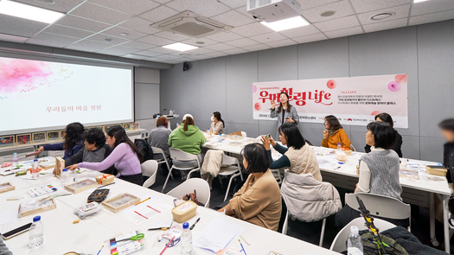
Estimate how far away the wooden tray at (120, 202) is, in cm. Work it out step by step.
Opposite edges: (106, 208), (136, 196)
Actual span ~ 26.8 cm
Span in the image = sqrt((136 - 106)**2 + (208 - 196)**2) = 32 px
Focal length ~ 230 px
Distance = focal length * actual span / span in the image = 230 * 26.8 / 32 = 192.6 cm
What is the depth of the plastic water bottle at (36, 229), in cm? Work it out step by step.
Opposite edges: (36, 215), (35, 247)
Actual span ~ 19.1 cm
Span in the image = sqrt((36 - 35)**2 + (247 - 215)**2) = 32 px
Distance = focal length * actual span / span in the image = 230 * 19.1 / 32 = 137.3 cm
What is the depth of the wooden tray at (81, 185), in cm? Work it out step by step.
Opposite edges: (66, 190), (95, 180)
Actual span ~ 30.5 cm
Span in the image = sqrt((95 - 66)**2 + (190 - 180)**2) = 31 px
Distance = focal length * actual span / span in the image = 230 * 30.5 / 31 = 226.3 cm
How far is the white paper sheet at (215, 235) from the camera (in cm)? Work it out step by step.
Opposite edges: (192, 245), (244, 228)
Actual span ~ 34.6 cm
Span in the image = sqrt((244 - 192)**2 + (245 - 228)**2) = 55 px
Distance = focal length * actual span / span in the image = 230 * 34.6 / 55 = 144.7 cm
